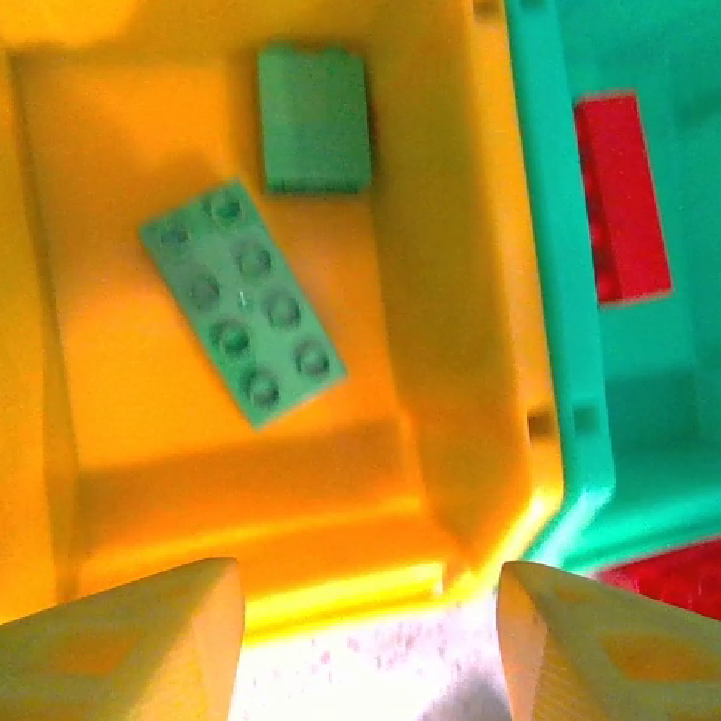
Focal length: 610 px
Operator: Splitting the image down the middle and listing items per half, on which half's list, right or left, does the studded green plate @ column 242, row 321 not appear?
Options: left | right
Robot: right
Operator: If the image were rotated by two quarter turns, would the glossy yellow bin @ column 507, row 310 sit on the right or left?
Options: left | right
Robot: left
